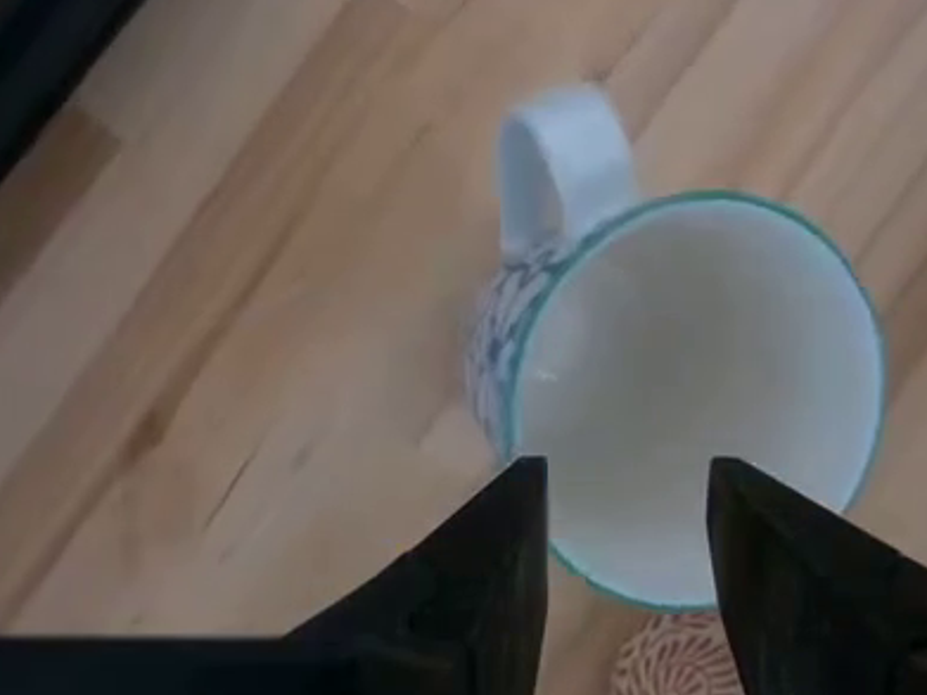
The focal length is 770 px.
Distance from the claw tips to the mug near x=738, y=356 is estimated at 6.2 centimetres.
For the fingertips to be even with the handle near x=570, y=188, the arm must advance 5.3 centimetres.
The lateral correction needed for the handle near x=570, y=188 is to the left.
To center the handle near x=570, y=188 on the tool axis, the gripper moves 1.1 centimetres left and 3.7 centimetres up.
